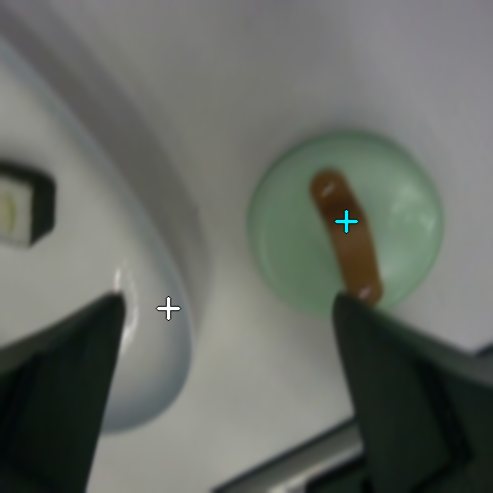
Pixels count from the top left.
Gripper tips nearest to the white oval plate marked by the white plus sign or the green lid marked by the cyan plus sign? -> green lid
